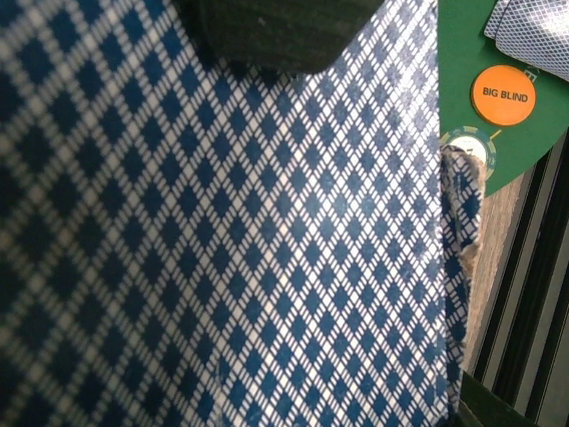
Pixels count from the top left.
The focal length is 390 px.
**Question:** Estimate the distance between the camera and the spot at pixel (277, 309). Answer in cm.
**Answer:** 4.8 cm

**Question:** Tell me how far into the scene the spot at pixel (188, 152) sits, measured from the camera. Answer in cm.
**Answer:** 4.5 cm

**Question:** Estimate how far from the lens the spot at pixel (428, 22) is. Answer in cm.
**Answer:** 5.1 cm

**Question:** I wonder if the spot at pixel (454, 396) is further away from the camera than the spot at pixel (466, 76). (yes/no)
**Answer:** no

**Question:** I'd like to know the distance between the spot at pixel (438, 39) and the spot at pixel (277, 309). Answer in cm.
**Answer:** 32.3 cm

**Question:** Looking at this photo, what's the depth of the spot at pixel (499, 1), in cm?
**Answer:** 30.0 cm

